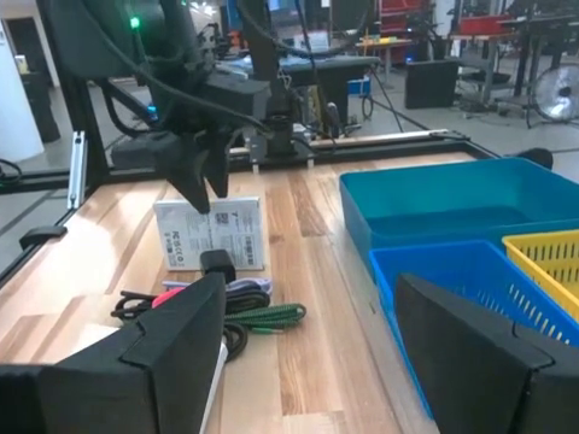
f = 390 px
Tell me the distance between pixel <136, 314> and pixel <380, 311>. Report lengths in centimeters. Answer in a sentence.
The straight-line distance between pixel <136, 314> and pixel <380, 311> is 23.1 cm.
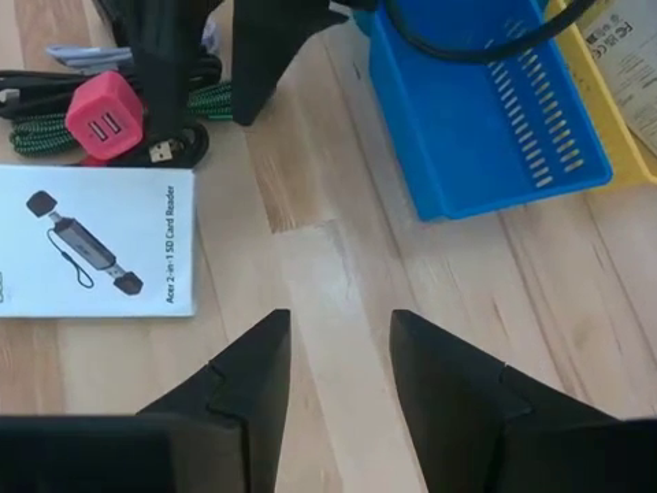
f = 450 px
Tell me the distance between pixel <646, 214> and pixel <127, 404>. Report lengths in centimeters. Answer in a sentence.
The straight-line distance between pixel <646, 214> and pixel <127, 404> is 38.1 cm.
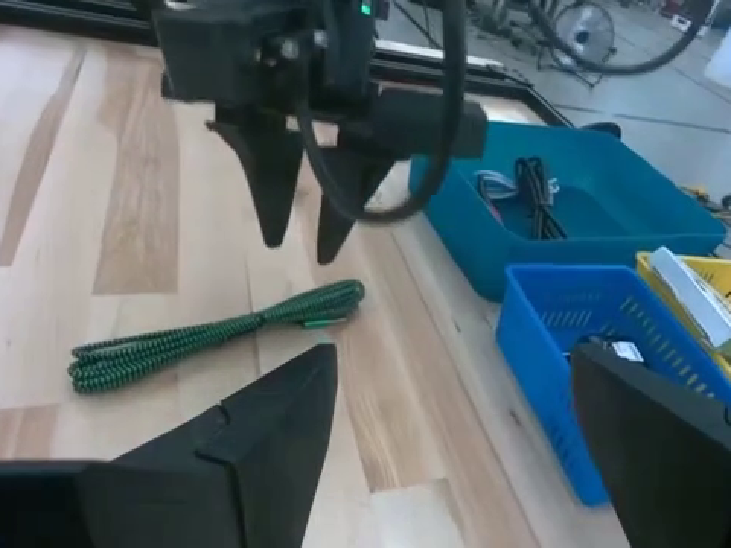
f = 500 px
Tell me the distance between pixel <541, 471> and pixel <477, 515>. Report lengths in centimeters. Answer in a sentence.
The straight-line distance between pixel <541, 471> and pixel <477, 515> is 5.1 cm.
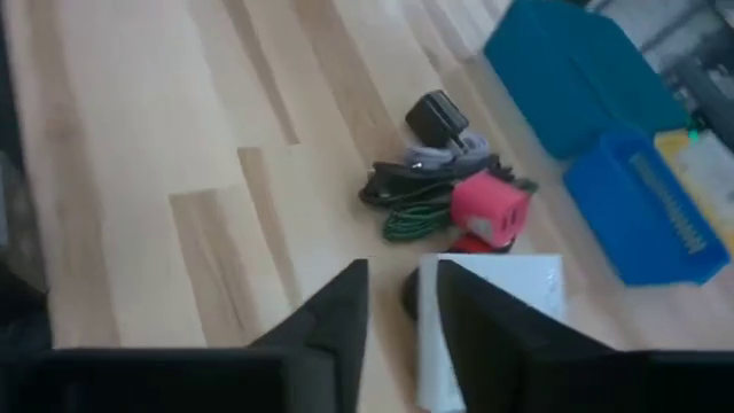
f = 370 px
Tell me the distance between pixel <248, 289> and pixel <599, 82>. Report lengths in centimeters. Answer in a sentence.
The straight-line distance between pixel <248, 289> and pixel <599, 82> is 60.3 cm.
